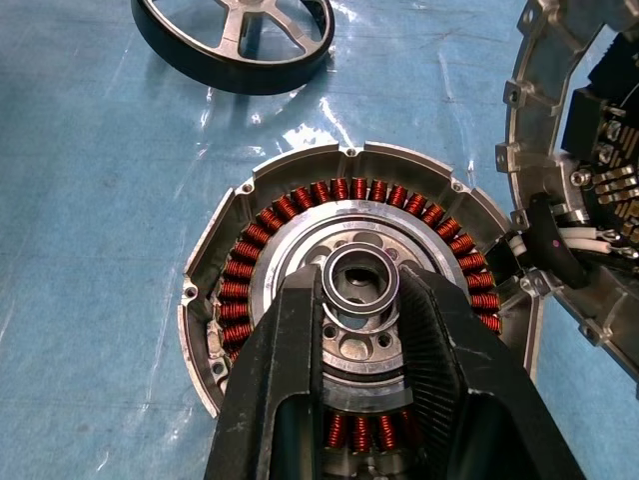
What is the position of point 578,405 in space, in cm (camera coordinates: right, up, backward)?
(8.2, -5.1, -12.1)

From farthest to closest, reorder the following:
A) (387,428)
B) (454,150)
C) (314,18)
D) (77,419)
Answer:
(314,18), (454,150), (77,419), (387,428)

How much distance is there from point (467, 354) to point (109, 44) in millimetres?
196

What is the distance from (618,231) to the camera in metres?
0.084

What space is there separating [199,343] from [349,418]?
4.1 centimetres

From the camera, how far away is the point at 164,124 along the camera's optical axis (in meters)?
0.159

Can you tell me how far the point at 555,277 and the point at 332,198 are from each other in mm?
63

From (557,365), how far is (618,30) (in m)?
0.098

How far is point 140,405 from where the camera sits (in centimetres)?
11.5

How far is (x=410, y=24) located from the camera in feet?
0.625

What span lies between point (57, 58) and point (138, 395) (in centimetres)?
15.2

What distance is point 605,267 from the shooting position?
3.35 inches

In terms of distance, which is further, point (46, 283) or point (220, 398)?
point (46, 283)

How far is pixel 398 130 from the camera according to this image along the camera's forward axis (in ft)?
0.533

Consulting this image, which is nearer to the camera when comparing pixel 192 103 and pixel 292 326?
pixel 292 326

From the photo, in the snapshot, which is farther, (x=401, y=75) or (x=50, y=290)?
(x=401, y=75)

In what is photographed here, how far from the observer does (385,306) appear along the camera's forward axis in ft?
0.306

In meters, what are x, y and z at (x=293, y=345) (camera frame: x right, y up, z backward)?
(-0.004, -0.018, -0.066)

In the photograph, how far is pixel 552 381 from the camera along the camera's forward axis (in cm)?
12.3

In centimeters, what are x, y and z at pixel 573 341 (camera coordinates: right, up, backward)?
(8.6, -3.3, -12.9)

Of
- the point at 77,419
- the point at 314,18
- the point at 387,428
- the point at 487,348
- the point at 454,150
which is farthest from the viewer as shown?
the point at 314,18

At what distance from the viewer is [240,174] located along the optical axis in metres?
0.150

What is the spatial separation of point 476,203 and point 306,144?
0.072m
